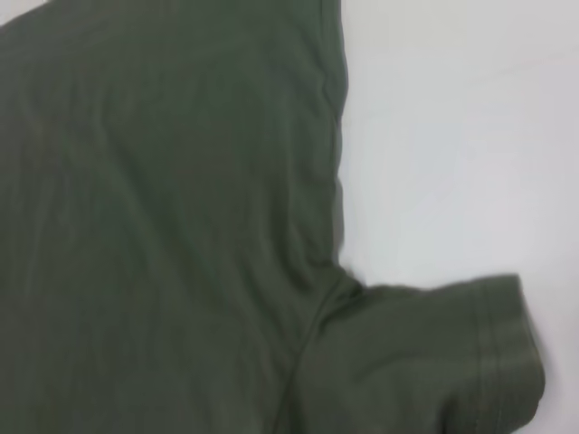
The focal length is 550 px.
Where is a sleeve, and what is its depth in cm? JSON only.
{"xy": [399, 361], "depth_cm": 27.1}
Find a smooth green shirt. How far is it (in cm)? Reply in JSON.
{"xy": [177, 300], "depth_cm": 34.8}
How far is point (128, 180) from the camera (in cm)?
42.6
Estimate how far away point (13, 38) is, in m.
0.64
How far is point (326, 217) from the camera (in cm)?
32.5
